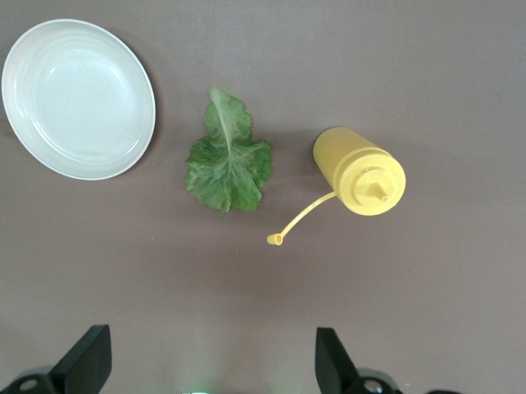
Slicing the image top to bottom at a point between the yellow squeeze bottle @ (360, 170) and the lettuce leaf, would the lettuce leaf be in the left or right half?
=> left
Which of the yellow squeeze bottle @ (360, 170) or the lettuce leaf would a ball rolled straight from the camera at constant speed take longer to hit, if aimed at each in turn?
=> the lettuce leaf
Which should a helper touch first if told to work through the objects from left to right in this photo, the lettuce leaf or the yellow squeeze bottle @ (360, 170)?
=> the lettuce leaf
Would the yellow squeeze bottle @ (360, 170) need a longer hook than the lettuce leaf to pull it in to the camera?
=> no
